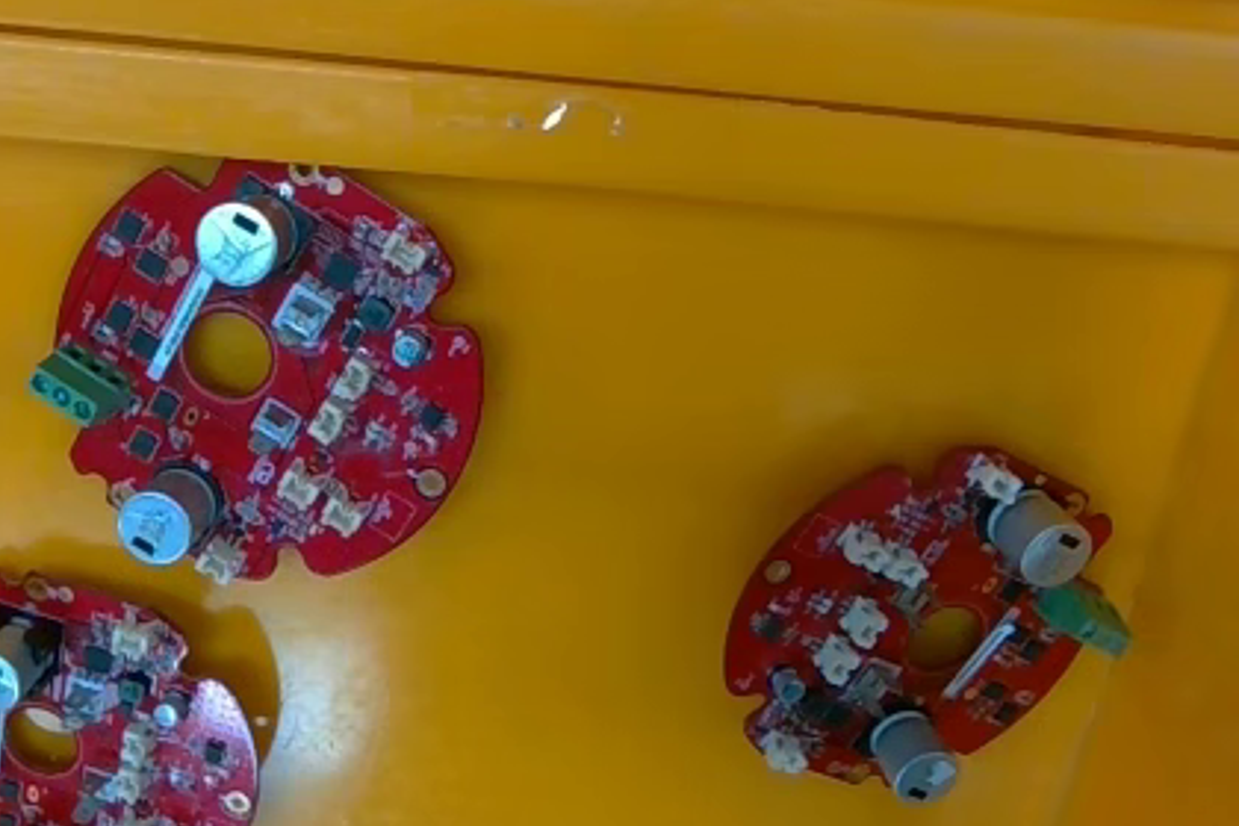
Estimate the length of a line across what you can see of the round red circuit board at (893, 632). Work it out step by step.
Actual size ≈ 9.3 cm
Edges: (759, 748), (1068, 483)
Size in pixels = √((1068 - 759)² + (748 - 483)²) = 407 px
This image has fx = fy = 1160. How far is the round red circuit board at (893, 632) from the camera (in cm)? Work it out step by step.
Depth = focal length · actual size / size in pixels = 1160 · 9.3 / 407 = 26.5 cm
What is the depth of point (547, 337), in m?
0.248
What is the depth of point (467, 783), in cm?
29.2
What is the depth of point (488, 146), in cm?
17.1
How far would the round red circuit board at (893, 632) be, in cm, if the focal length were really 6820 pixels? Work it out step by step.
Depth = focal length · actual size / size in pixels = 6820 · 9.3 / 407 = 155.8 cm
